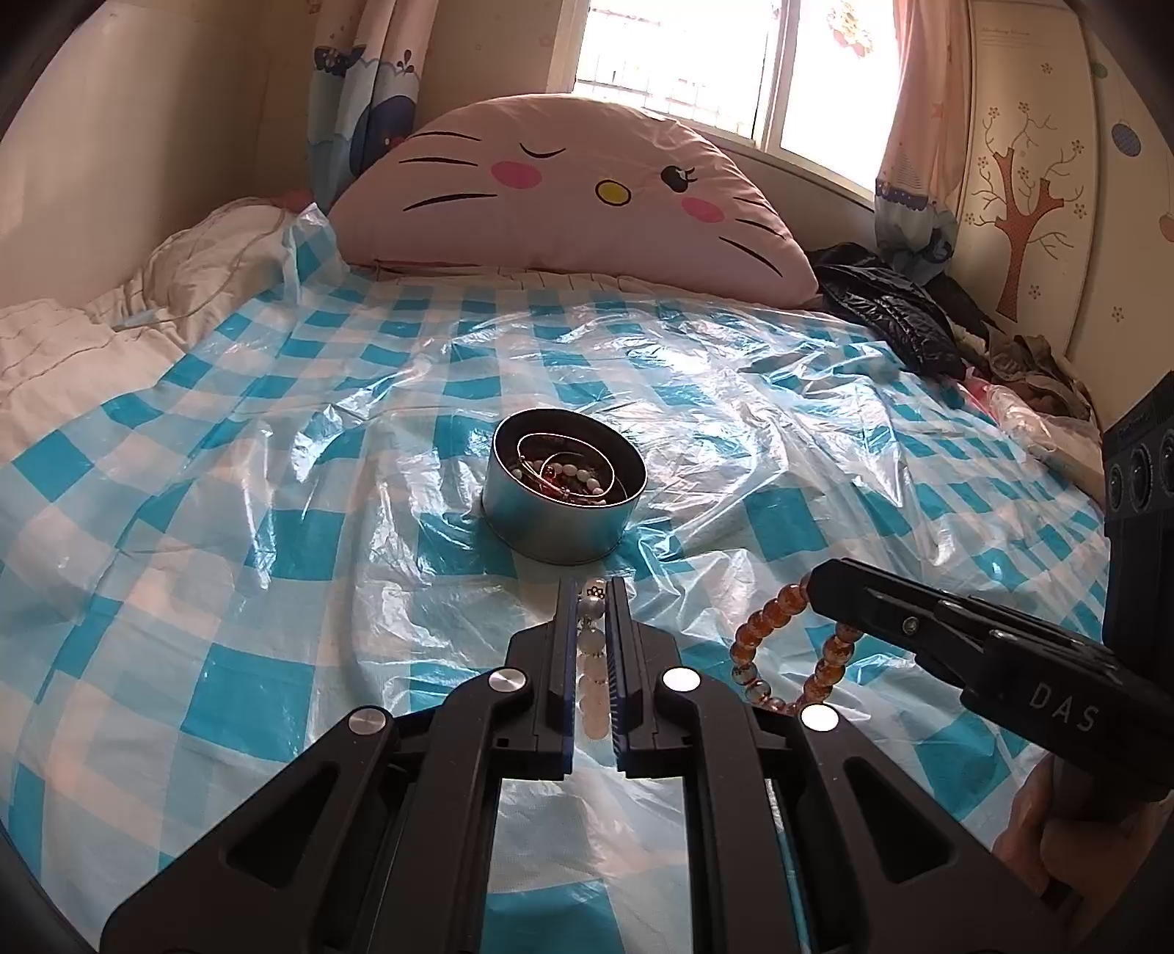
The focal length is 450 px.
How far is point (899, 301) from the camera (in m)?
0.850
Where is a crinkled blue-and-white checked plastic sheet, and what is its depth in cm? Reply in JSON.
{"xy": [734, 412], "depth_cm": 44.2}
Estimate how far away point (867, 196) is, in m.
1.091
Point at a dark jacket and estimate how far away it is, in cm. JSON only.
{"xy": [888, 309], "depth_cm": 84.3}
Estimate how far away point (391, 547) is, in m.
0.233
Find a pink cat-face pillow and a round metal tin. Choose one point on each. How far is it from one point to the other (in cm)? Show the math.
Pink cat-face pillow: pixel (573, 191), depth ~ 76.2 cm
Round metal tin: pixel (547, 530), depth ~ 25.3 cm
Gap across the image ~ 59.2 cm
Depth gap = 76.2 - 25.3 = 50.9 cm
Straight-line distance = sqrt(gap across the image**2 + depth gap**2) = sqrt(59.2**2 + 50.9**2) = 78.1 cm
